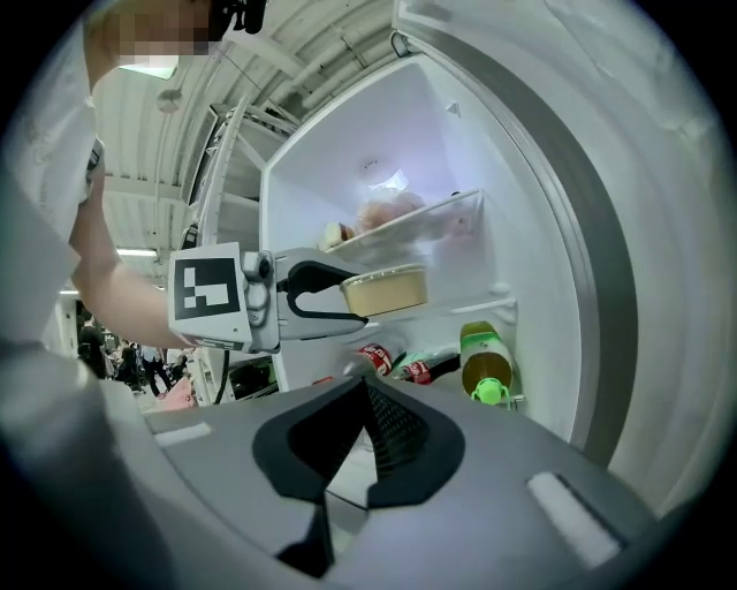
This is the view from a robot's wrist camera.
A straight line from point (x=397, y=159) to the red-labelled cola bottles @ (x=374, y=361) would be 53.5 centimetres long.
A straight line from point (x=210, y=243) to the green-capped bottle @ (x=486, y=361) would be 59.7 centimetres long.
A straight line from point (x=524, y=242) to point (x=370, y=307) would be 20.4 centimetres long.
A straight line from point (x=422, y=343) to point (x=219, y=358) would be 57.3 centimetres long.
